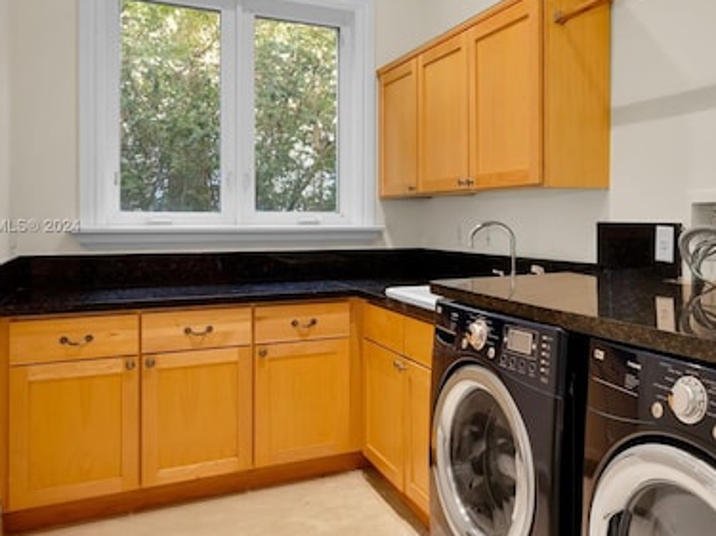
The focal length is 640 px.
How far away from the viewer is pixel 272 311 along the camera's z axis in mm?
2847

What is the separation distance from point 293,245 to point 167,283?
63 cm

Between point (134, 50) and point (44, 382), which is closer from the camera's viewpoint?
point (44, 382)

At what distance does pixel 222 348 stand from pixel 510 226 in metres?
1.34

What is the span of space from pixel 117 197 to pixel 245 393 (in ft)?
3.82

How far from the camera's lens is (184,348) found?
2.76 meters

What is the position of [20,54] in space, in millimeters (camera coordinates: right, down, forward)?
(-1461, -944, 2996)

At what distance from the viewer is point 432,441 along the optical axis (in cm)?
195

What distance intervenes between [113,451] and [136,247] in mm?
958

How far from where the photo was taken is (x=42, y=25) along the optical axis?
9.91 feet

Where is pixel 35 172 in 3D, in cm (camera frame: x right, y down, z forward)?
(-141, -43, 305)

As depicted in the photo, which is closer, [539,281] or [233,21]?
[539,281]

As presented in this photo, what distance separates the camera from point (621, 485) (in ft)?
3.92

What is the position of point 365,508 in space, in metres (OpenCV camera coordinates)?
(0.04, 0.97, 2.70)

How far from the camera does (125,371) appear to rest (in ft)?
8.84

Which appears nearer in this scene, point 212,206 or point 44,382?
point 44,382

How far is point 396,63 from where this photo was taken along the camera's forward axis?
10.6 feet

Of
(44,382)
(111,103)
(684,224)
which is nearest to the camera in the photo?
(684,224)

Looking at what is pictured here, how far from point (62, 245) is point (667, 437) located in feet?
9.07

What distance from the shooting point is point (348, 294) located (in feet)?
9.65

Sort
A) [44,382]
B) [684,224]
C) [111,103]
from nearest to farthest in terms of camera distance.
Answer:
1. [684,224]
2. [44,382]
3. [111,103]

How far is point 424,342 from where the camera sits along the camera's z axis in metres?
2.33

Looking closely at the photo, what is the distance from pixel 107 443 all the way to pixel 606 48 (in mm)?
2410
